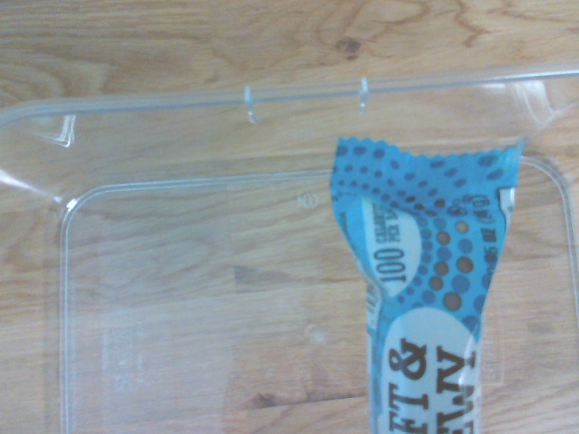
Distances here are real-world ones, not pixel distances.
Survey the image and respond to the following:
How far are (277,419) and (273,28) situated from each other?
0.601 feet

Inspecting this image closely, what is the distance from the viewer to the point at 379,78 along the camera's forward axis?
0.944 feet

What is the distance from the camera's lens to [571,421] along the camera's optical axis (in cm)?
27.0

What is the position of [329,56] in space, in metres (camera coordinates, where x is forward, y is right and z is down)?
(0.289, 0.019, -0.077)

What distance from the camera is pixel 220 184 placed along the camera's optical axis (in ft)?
0.930

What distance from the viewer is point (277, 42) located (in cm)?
29.2

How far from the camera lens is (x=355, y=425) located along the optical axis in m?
0.271

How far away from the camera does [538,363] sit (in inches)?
10.73

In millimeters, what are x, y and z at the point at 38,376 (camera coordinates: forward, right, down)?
(279, -115, 74)

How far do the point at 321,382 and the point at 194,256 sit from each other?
81mm

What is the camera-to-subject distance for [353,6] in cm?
29.4

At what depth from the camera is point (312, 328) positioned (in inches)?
10.77

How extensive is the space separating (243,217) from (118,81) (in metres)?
0.091

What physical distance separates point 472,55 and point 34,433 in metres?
0.269

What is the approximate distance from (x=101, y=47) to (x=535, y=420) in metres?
0.264

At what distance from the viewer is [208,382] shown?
0.898 feet

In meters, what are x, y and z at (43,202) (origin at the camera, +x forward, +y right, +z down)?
(0.287, -0.117, -0.007)

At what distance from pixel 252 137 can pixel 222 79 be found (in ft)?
0.105
